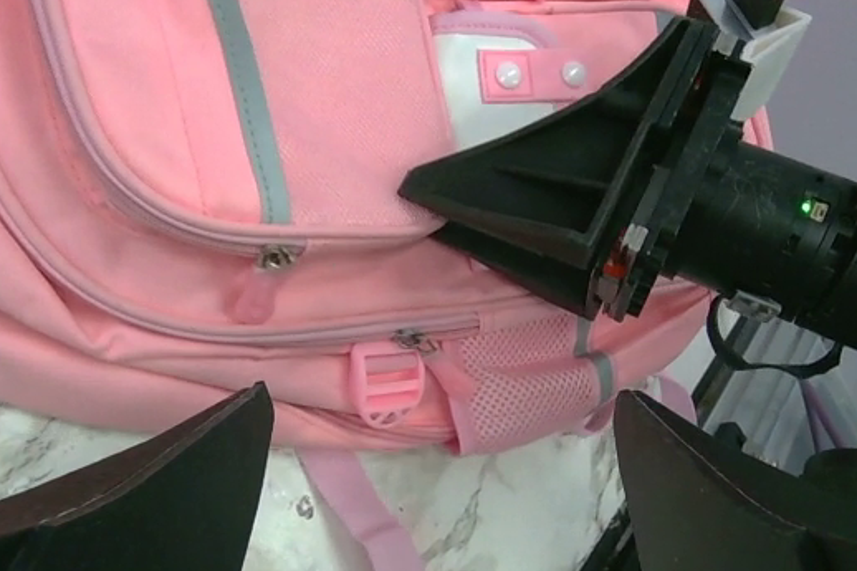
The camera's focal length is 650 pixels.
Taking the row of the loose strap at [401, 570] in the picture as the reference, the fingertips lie above it.
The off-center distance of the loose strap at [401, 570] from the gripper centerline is 2.6cm to the left.
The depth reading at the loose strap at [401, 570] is 30.4cm.
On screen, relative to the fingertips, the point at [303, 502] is lower.
